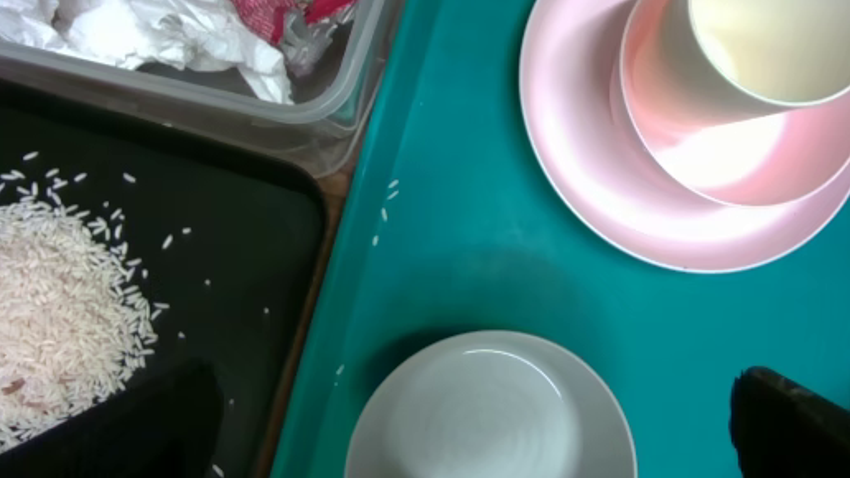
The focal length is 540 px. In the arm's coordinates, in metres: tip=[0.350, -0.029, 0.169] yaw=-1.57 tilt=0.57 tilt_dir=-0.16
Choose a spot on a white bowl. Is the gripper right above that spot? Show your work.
White bowl: pixel (491, 416)
Spot straight below the gripper: (440, 302)
Offset right in the image ≈ 0.026 m
Offset up in the image ≈ -0.055 m
Image right, in the arm's axes = (cos(yaw), sin(yaw)) = (cos(-1.57), sin(-1.57)) = (0.001, -1.000)
Image up, in the arm's axes = (-sin(yaw), cos(yaw)) = (1.000, 0.001)
Move = offset right × image right + offset up × image up = 0.026 × (0.001, -1.000) + (-0.055) × (1.000, 0.001) = (-0.055, -0.026) m
New position = tip + move = (0.350, -0.029) + (-0.055, -0.026) = (0.295, -0.055) m
Length of the move = √((-0.055)² + (-0.026)²) = 0.061 m
Lined up (within 0.02 m)? 0.061 ≥ 0.02, so no
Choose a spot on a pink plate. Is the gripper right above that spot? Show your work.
Pink plate: pixel (593, 164)
Spot straight below the gripper: (440, 302)
Offset right in the image ≈ 0.074 m
Offset up in the image ≈ 0.069 m
Image right, in the arm's axes = (cos(yaw), sin(yaw)) = (cos(-1.57), sin(-1.57)) = (0.001, -1.000)
Image up, in the arm's axes = (-sin(yaw), cos(yaw)) = (1.000, 0.001)
Move = offset right × image right + offset up × image up = 0.074 × (0.001, -1.000) + 0.069 × (1.000, 0.001) = (0.069, -0.074) m
New position = tip + move = (0.350, -0.029) + (0.069, -0.074) = (0.419, -0.103) m
Length of the move = √(0.069² + (-0.074)²) = 0.101 m
Lined up (within 0.02 m)? 0.101 ≥ 0.02, so no
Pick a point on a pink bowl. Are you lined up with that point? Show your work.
Pink bowl: pixel (725, 149)
Spot straight below the gripper: (440, 302)
Offset right in the image ≈ 0.147 m
Offset up in the image ≈ 0.080 m
Image right, in the arm's axes = (cos(yaw), sin(yaw)) = (cos(-1.57), sin(-1.57)) = (0.001, -1.000)
Image up, in the arm's axes = (-sin(yaw), cos(yaw)) = (1.000, 0.001)
Move = offset right × image right + offset up × image up = 0.147 × (0.001, -1.000) + 0.080 × (1.000, 0.001) = (0.080, -0.147) m
New position = tip + move = (0.350, -0.029) + (0.080, -0.147) = (0.430, -0.176) m
Length of the move = √(0.080² + (-0.147)²) = 0.167 m
Lined up (within 0.02 m)? 0.167 ≥ 0.02, so no
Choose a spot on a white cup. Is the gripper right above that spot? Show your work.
White cup: pixel (781, 9)
Spot straight below the gripper: (440, 302)
Offset right in the image ≈ 0.137 m
Offset up in the image ≈ 0.128 m
Image right, in the arm's axes = (cos(yaw), sin(yaw)) = (cos(-1.57), sin(-1.57)) = (0.001, -1.000)
Image up, in the arm's axes = (-sin(yaw), cos(yaw)) = (1.000, 0.001)
Move = offset right × image right + offset up × image up = 0.137 × (0.001, -1.000) + 0.128 × (1.000, 0.001) = (0.128, -0.137) m
New position = tip + move = (0.350, -0.029) + (0.128, -0.137) = (0.478, -0.166) m
Length of the move = √(0.128² + (-0.137)²) = 0.187 m
Lined up (within 0.02 m)? 0.187 ≥ 0.02, so no
